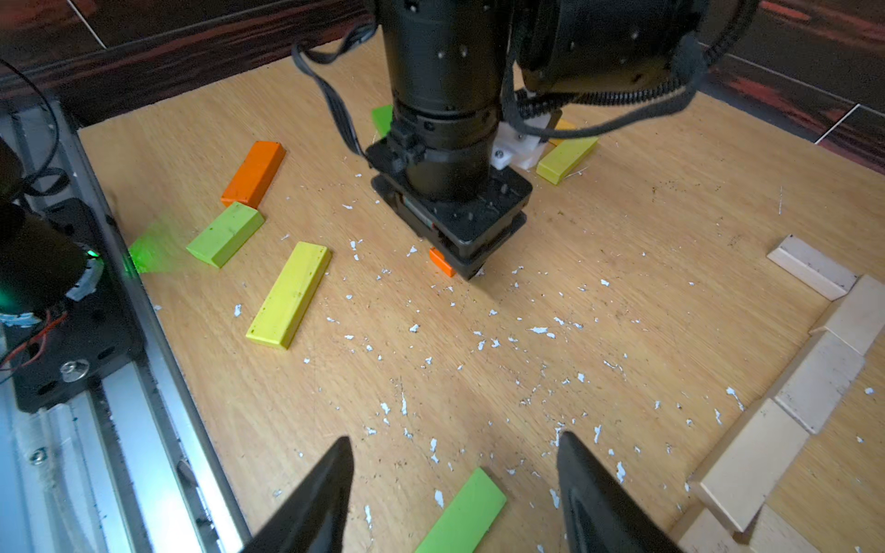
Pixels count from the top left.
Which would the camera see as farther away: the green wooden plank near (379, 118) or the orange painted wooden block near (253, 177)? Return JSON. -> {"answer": "green wooden plank"}
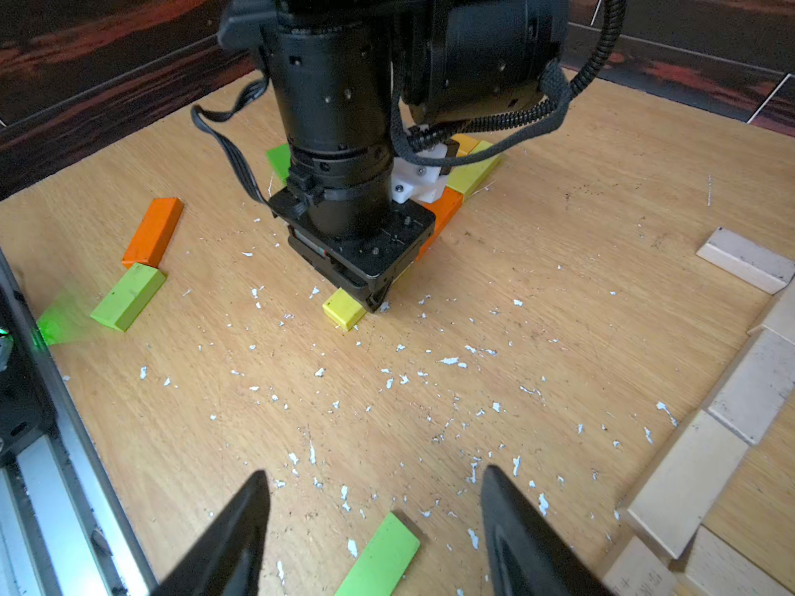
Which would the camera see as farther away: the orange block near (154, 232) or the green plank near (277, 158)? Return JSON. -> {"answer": "green plank"}
